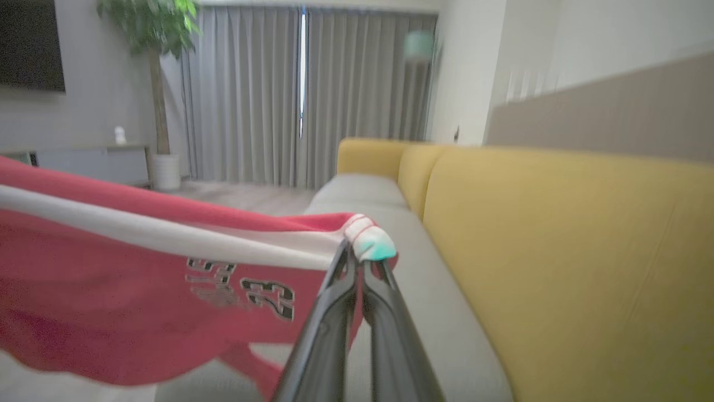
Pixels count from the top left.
Q: How much distance separates the camera from the potted plant near x=155, y=34? No need to be exact.
A: Around 2387 millimetres.
Q: Does the camera see the surface at x=531, y=372 at a greater distance than the surface at x=593, y=124?
A: Nope.
Q: Depth-wise, which is further back, the surface at x=648, y=170 or the surface at x=175, y=116?
A: The surface at x=175, y=116.
Q: By what amount is the surface at x=189, y=65 deeper than the surface at x=582, y=204? No need to be exact.
A: Around 2741 millimetres.
